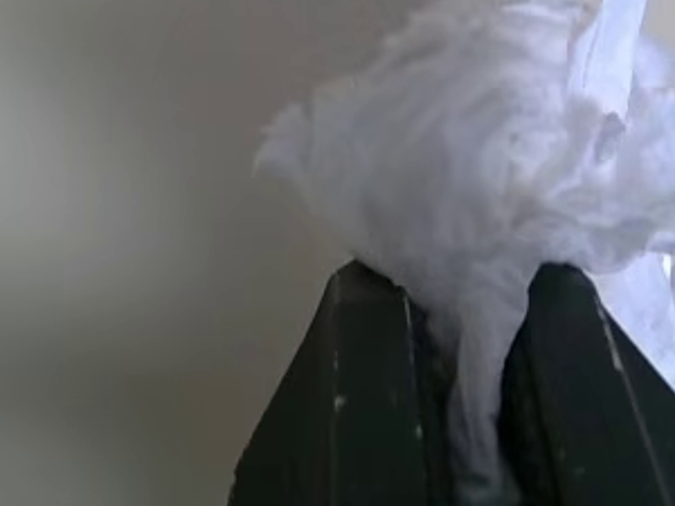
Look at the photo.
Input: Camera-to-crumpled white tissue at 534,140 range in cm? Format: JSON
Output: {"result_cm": 8.0}
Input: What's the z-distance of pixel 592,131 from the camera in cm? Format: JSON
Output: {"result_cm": 8.4}
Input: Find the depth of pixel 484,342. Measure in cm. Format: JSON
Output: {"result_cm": 7.1}
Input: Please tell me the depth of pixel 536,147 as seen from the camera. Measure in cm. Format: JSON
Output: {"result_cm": 7.9}
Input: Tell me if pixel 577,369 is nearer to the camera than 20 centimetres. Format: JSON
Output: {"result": true}
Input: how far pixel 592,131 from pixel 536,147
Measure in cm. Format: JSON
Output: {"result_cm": 0.8}
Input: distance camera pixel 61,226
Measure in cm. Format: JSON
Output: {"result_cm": 11.3}
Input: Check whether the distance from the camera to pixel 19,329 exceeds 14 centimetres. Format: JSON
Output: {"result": false}
